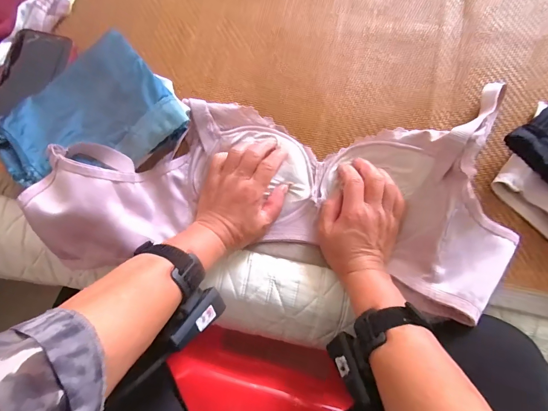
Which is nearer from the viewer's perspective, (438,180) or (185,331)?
(185,331)

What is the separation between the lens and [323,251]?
0.375m

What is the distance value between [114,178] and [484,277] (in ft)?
1.287

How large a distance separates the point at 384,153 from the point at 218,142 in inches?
7.70

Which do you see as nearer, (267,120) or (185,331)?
(185,331)

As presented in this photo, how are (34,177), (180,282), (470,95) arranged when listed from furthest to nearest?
(470,95), (34,177), (180,282)

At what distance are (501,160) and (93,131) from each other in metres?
0.461

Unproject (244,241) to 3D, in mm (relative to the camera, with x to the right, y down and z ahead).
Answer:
(-34, 41, 368)

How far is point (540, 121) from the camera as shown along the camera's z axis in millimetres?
361

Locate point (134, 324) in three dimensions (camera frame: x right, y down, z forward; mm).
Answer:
(-103, 87, 236)

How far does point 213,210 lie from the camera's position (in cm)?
36.5

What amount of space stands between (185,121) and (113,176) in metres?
0.095

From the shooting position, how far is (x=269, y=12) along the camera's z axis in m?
0.427

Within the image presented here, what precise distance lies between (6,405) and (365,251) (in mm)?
310

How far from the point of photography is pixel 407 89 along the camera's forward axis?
0.409 meters

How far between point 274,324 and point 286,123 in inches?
9.55

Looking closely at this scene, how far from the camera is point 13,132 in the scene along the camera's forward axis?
33.6 centimetres

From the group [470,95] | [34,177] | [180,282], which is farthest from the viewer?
[470,95]

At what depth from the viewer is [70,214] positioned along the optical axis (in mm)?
306

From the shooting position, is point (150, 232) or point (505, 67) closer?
point (150, 232)

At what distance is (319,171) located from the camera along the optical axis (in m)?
0.395

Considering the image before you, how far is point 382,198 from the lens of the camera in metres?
0.365

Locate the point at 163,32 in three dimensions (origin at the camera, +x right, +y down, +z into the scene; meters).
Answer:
(-0.144, -0.224, 0.416)
